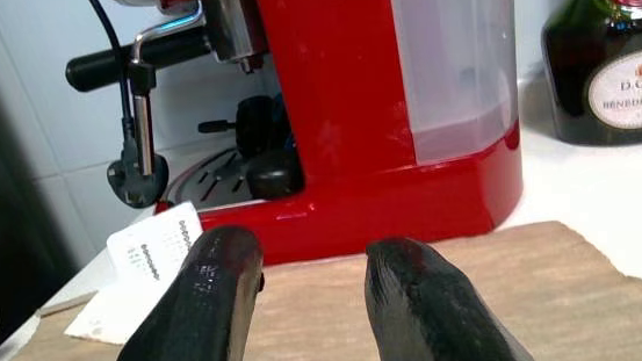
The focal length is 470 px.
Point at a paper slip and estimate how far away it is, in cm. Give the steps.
Position in the image: (148, 252)
Edges: (93, 339), (170, 208)
Size in pixels = √((170 - 93)² + (339 - 208)²) = 152 px
True size ≈ 9.5 cm
Distance from the camera = focal length · true size / size in pixels = 470 · 9.5 / 152 = 29.4 cm
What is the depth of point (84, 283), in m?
0.367
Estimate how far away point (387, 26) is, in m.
0.244
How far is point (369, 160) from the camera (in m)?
0.276
